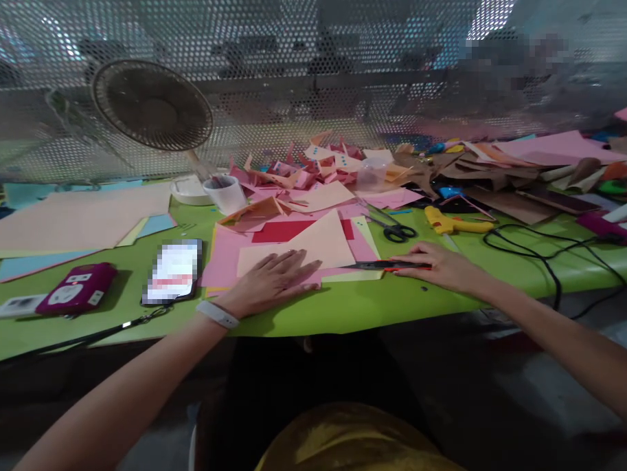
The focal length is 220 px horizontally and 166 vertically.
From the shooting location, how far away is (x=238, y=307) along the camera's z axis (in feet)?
0.951

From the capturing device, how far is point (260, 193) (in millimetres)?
556

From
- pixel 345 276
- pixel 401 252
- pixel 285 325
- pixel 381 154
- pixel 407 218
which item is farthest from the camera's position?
pixel 381 154

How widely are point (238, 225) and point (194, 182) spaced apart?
0.244 metres

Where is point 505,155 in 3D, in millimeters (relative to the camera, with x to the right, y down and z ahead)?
(576, -317, 642)

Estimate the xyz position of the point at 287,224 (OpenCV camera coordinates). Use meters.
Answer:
(-0.058, -0.033, 0.481)

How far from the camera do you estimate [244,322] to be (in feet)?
0.995

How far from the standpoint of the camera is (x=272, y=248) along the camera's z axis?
420mm

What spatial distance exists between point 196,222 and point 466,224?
584 millimetres

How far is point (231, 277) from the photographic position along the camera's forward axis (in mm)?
376

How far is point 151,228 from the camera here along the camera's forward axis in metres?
0.495

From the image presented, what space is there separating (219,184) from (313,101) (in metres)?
1.756

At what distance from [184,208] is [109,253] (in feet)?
0.645

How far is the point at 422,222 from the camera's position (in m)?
0.467

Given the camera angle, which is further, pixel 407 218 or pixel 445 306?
pixel 407 218

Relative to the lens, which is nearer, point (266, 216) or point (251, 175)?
point (266, 216)

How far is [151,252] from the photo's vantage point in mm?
433

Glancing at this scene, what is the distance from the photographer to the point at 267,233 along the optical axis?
0.461 metres

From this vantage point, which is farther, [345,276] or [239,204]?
[239,204]

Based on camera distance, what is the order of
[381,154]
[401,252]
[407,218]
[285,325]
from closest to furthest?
1. [285,325]
2. [401,252]
3. [407,218]
4. [381,154]

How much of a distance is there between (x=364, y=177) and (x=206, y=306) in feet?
1.750

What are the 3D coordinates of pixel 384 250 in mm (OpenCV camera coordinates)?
(134, 37, 405)

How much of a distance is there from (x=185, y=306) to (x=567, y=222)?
0.781 meters
